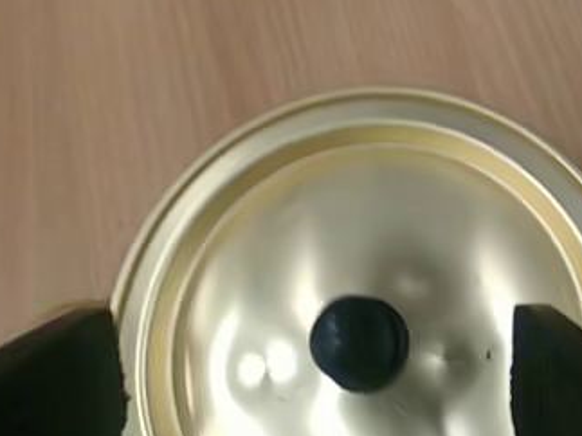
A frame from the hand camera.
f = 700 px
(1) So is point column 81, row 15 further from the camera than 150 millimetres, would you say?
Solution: yes
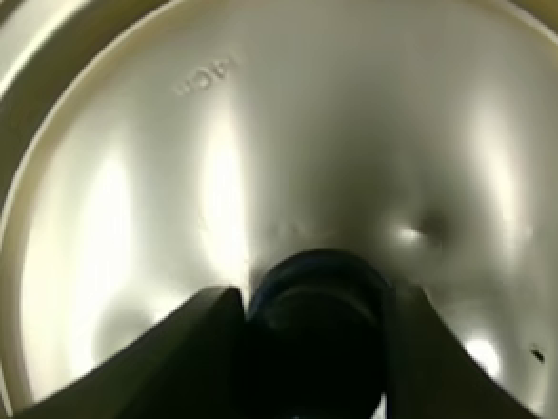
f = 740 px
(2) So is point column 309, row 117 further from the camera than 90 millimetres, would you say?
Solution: yes
